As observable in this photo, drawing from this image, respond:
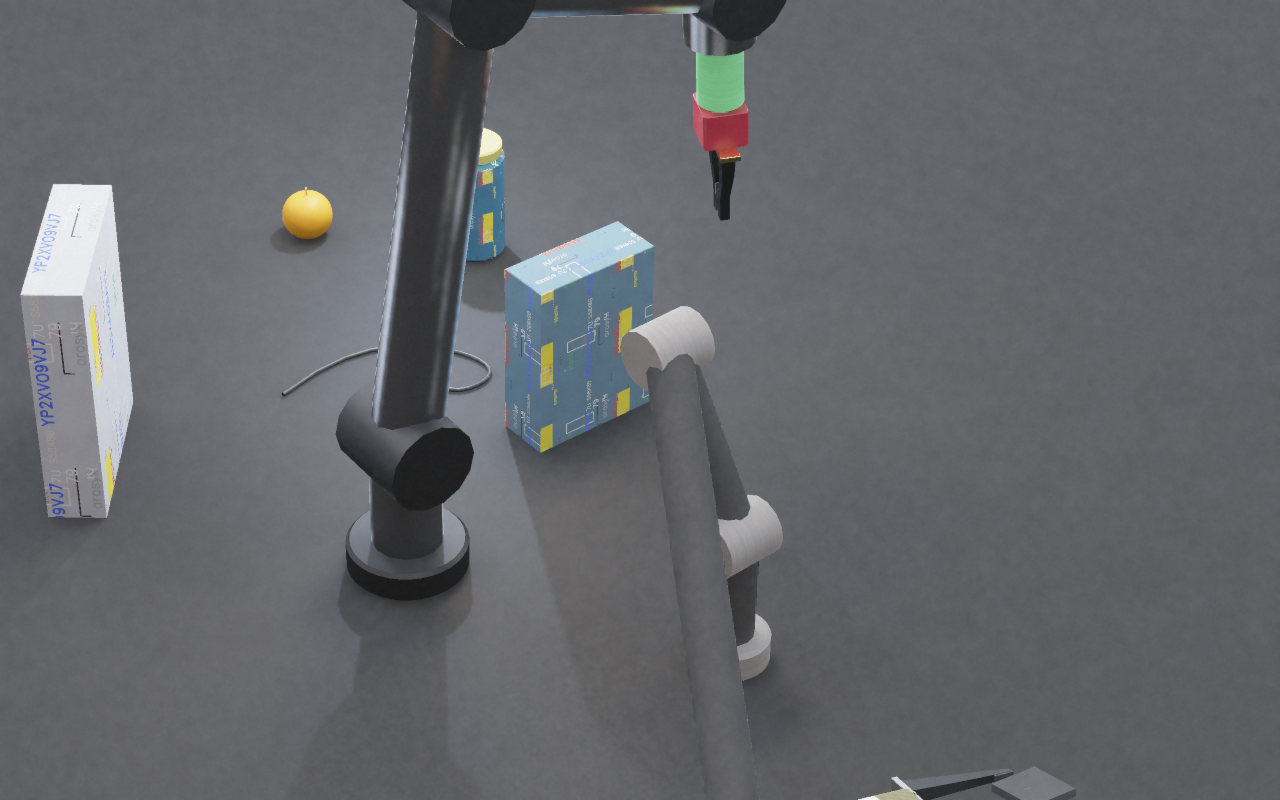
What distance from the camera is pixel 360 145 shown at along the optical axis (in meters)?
3.593

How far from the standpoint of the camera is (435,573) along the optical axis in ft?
9.424

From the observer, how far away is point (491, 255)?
3.382 meters

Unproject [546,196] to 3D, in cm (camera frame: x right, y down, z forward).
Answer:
(-11.5, -25.0, 350.7)

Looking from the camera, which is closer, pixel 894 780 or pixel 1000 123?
pixel 894 780

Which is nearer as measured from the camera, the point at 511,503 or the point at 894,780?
the point at 894,780

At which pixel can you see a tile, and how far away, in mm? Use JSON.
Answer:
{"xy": [1033, 787], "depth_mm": 2531}

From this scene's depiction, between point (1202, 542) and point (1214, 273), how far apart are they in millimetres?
520

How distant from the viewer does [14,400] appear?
3.142 meters

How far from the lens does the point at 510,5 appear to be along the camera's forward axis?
2.566 m

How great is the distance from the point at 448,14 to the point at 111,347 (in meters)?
0.668

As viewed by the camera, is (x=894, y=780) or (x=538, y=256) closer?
(x=894, y=780)

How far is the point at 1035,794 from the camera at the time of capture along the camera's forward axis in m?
2.519

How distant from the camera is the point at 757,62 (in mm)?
3788

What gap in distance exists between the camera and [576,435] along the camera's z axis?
10.218 feet

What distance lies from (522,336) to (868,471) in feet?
1.318

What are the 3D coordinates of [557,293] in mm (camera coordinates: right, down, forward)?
(-86, -111, 2981)

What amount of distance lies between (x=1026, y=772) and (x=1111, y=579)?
435 mm
